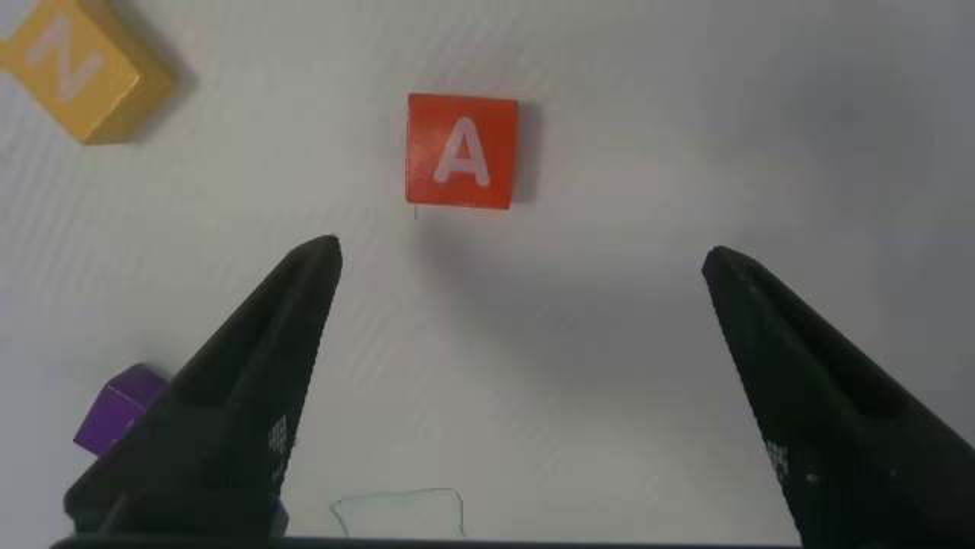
For the block at [462, 130], the width is 3 centimeters.
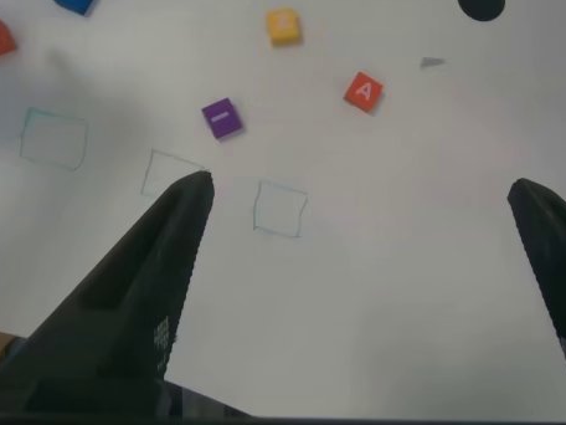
For the green outlined square at [41, 137], the width is 6 centimeters.
